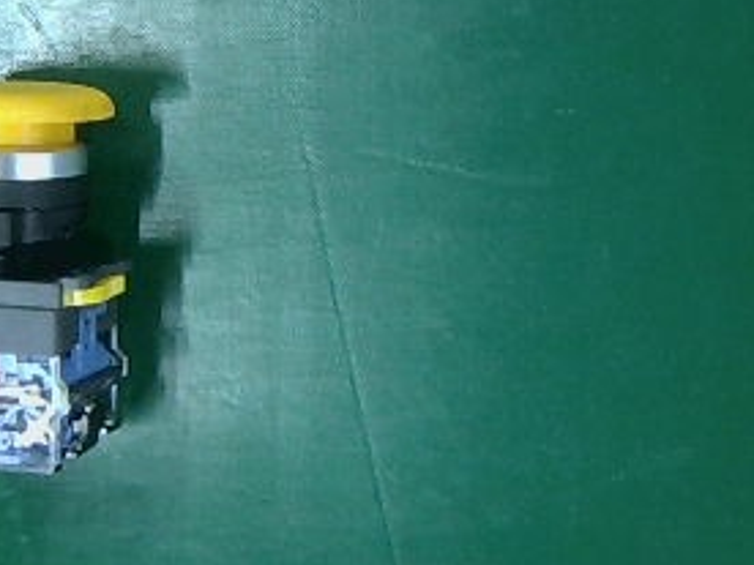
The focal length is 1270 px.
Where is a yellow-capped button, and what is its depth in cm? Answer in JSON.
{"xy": [20, 116], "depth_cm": 26.2}
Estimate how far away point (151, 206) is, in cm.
28.1
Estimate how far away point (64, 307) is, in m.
0.258
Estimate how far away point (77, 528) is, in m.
0.284
